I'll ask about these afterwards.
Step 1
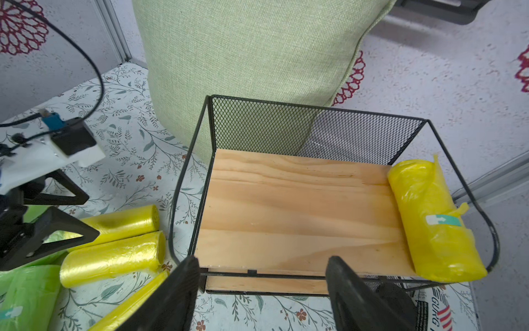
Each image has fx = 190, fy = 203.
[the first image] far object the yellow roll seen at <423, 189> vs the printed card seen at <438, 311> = printed card
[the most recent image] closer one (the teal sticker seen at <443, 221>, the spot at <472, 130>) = teal sticker seen at <443, 221>
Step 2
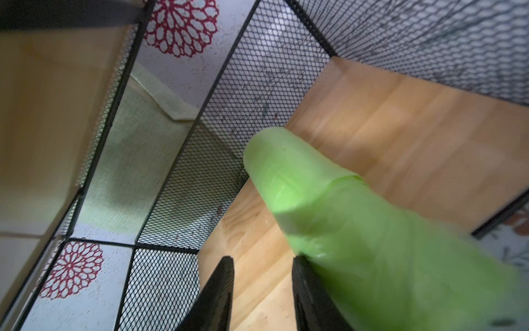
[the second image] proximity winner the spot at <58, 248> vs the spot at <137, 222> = spot at <58, 248>
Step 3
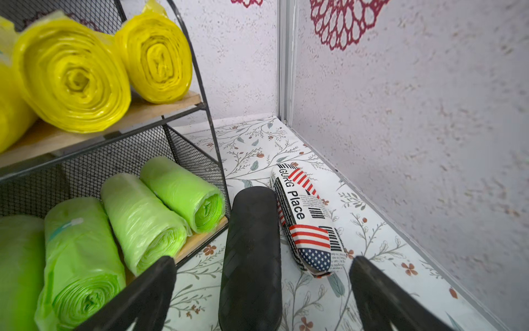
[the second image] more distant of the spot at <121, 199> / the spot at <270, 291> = spot at <121, 199>
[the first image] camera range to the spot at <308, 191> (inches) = 10.1
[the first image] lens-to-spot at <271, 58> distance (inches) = 9.5
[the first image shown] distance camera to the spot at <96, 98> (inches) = 21.7
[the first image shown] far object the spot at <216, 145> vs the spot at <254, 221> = spot at <216, 145>
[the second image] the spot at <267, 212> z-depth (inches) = 7.1
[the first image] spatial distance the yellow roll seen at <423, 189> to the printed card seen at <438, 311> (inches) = 9.3
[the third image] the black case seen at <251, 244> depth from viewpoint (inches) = 7.6
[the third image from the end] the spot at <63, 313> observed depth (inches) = 11.1
